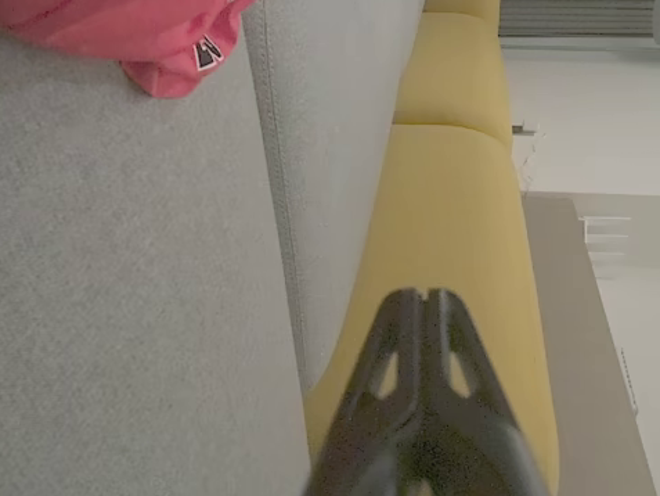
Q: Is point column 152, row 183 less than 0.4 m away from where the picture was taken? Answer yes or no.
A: Yes
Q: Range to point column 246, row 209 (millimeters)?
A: Roughly 414 mm
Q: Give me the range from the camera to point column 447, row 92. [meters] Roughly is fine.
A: Roughly 1.98 m
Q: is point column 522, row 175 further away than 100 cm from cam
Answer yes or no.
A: Yes
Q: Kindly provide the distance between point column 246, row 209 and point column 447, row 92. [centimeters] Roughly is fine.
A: Roughly 168 cm
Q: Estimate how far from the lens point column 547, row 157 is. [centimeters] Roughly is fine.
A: Roughly 235 cm
